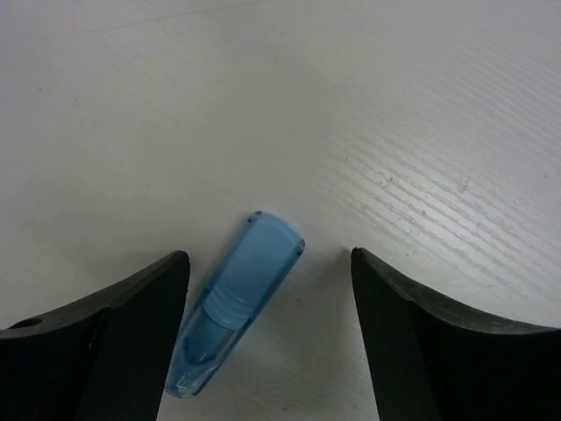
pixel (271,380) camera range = 0.15 metres.
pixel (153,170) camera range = 0.15 metres.
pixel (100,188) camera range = 0.15 metres.
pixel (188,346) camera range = 0.14 metres.
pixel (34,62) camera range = 0.15 metres.
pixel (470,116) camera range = 0.16 metres.
